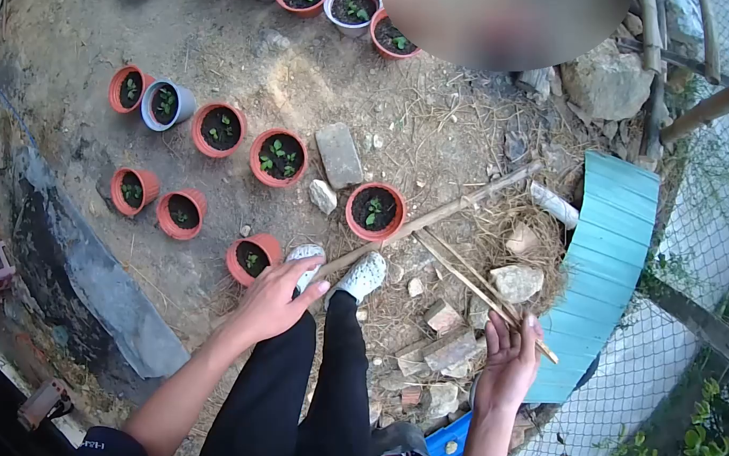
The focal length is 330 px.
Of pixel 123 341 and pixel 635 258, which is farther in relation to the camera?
pixel 123 341

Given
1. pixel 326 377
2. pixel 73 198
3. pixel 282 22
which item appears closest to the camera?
pixel 326 377

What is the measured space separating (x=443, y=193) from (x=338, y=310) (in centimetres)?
50.8

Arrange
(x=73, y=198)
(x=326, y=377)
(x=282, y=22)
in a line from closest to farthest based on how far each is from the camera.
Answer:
(x=326, y=377)
(x=282, y=22)
(x=73, y=198)

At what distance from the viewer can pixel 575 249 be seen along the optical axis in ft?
3.360

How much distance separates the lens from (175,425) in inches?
11.79

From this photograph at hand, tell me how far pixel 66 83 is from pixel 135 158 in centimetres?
61.2

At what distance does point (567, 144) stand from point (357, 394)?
1079 mm

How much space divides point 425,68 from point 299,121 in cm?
45.4

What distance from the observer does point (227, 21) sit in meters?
0.922

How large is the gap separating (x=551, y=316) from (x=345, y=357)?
0.895 metres

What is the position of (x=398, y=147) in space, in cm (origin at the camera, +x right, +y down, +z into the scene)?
(11.3, -26.2, 104.7)

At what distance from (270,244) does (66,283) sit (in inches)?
49.75

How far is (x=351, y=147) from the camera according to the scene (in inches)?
40.11

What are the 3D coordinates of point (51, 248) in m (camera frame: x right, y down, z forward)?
(-1.521, 0.108, 1.060)

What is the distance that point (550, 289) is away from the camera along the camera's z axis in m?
1.062

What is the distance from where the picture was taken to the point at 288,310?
0.430 metres

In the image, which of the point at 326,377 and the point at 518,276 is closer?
the point at 326,377

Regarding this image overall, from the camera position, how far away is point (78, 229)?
3.503 ft

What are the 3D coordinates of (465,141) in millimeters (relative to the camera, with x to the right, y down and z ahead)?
(337, -281, 1025)

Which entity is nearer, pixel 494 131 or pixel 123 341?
pixel 494 131

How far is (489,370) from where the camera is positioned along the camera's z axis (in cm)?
40.6

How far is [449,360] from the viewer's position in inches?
46.35
